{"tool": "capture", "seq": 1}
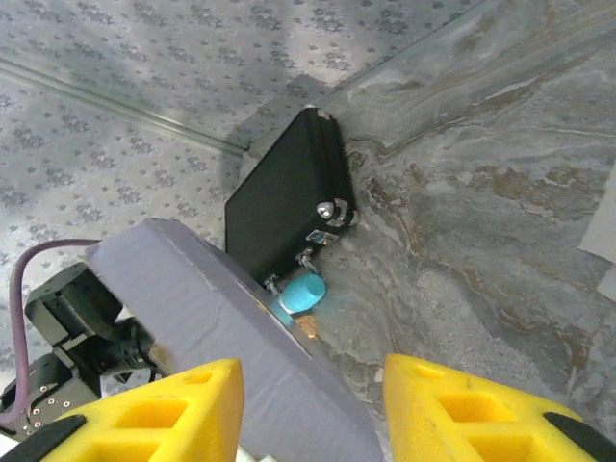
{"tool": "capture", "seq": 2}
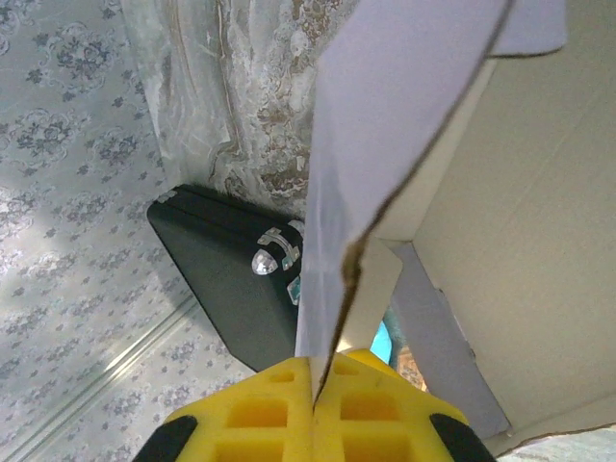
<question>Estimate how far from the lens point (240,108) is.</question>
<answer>Around 0.306 metres.</answer>
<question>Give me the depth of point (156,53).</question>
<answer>Around 0.333 metres.</answer>
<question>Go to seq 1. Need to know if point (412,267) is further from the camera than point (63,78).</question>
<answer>No.</answer>
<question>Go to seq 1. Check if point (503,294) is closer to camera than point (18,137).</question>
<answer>Yes.</answer>
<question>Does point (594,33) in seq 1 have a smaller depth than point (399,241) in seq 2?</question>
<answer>No.</answer>
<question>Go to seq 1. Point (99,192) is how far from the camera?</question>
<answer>Around 0.779 metres.</answer>
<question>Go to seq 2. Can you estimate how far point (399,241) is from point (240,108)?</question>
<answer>Around 0.166 metres.</answer>
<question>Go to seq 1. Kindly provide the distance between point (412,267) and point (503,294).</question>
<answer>Around 0.107 metres.</answer>
